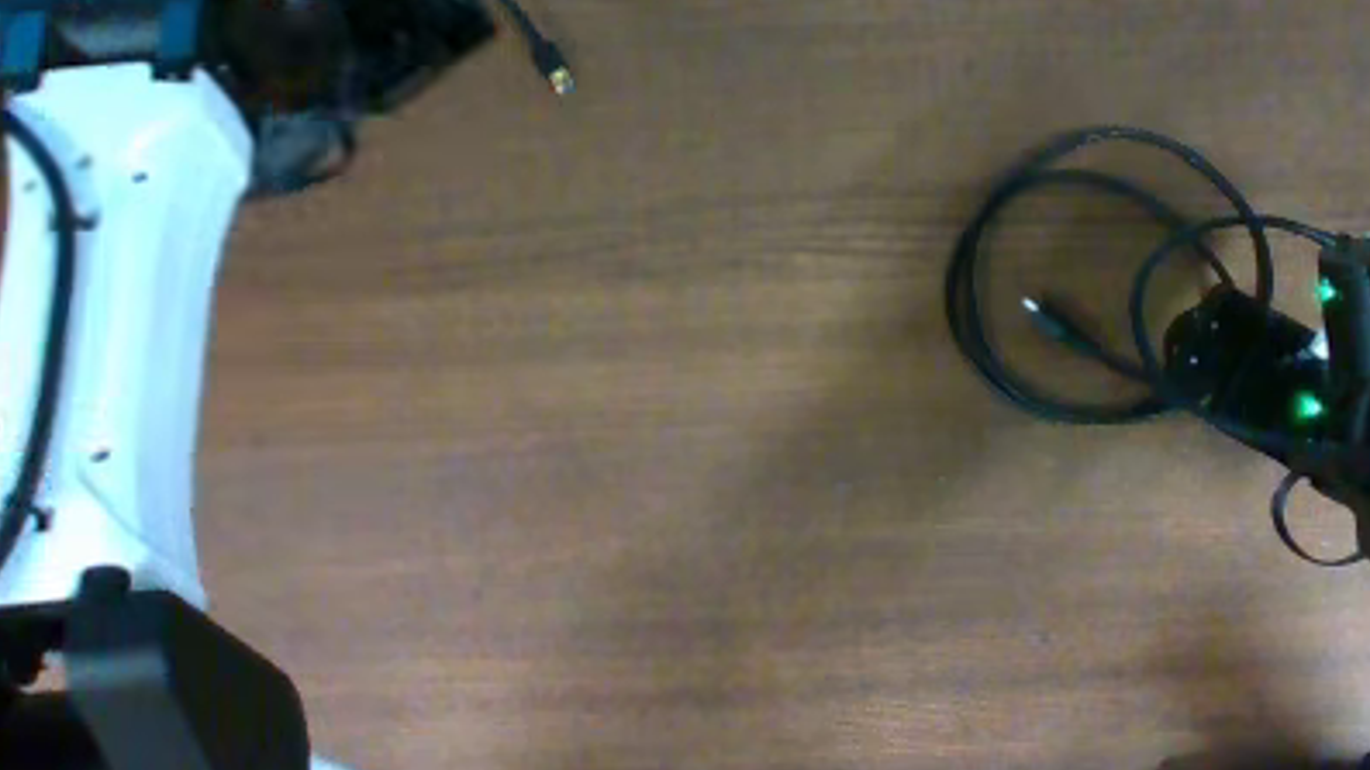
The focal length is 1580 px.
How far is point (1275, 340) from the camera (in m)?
0.776
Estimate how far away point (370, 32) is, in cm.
69.8
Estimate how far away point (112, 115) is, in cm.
49.8
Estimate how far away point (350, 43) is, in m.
0.672
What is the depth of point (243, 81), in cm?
54.6
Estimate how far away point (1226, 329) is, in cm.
79.3
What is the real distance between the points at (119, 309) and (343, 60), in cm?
22.2
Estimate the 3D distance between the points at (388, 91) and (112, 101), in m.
0.204
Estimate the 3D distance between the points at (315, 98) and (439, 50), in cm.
6.3
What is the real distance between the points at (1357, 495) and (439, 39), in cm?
43.6
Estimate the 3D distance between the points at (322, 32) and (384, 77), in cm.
5.5
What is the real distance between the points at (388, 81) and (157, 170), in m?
0.216
